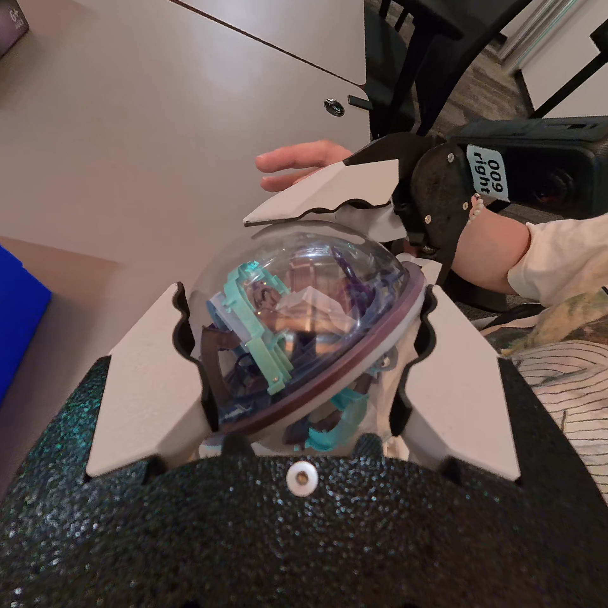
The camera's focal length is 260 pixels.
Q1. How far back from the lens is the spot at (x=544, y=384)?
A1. around 9.4 inches

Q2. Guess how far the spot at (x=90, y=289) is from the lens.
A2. around 8.7 inches

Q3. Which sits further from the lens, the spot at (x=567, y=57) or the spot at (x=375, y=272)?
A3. the spot at (x=567, y=57)

